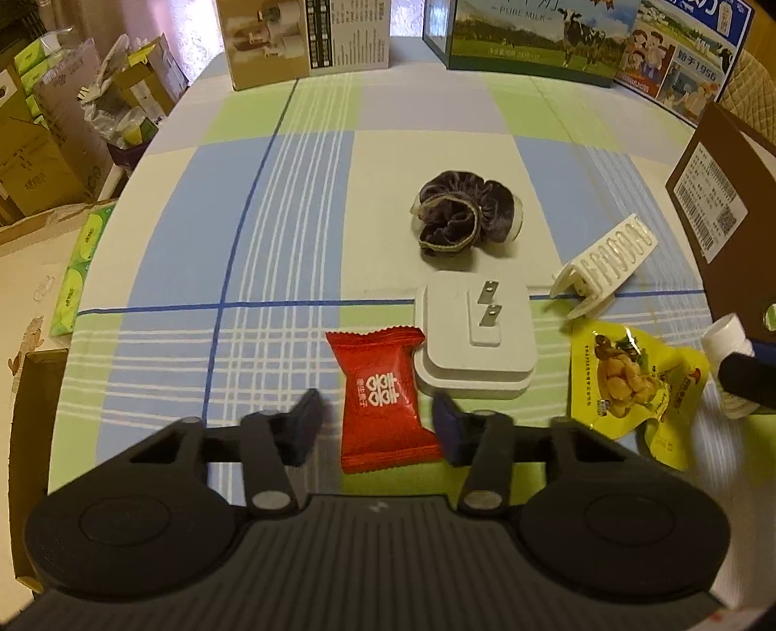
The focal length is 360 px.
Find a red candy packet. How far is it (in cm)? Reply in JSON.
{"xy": [383, 435], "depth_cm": 15.4}
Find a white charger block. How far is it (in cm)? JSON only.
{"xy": [470, 358], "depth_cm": 16.4}
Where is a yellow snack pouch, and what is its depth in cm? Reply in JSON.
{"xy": [629, 380], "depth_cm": 16.5}
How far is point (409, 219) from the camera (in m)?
0.24
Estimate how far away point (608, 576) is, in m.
0.04
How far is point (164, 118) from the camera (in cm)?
69.3
